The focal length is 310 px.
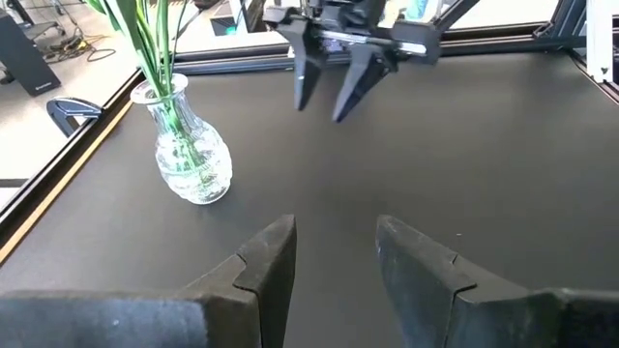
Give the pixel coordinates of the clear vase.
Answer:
(193,159)

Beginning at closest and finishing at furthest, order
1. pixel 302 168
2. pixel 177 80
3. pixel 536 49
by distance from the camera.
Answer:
pixel 177 80, pixel 302 168, pixel 536 49

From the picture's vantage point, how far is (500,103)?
1.346 ft

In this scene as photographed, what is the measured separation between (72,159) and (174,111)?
0.263 m

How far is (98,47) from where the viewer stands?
3.198 m

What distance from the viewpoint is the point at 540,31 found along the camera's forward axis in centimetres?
49.7

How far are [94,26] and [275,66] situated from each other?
432.4 cm

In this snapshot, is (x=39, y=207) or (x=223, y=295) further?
(x=39, y=207)

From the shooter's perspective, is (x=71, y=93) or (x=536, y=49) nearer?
(x=536, y=49)

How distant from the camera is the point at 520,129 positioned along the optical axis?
1.219 ft

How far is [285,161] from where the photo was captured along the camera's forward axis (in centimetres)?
38.0

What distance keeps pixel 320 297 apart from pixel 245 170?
18.3 cm

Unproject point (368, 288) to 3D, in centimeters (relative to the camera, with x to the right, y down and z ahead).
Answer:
(4.7, 9.2, 25.8)

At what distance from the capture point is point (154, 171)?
1.304 ft

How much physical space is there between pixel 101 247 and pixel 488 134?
45.1 cm

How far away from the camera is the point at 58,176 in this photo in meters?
0.414

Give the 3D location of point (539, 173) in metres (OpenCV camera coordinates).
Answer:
(0.236, -0.003, 0.322)

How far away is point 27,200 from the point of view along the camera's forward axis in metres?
0.377
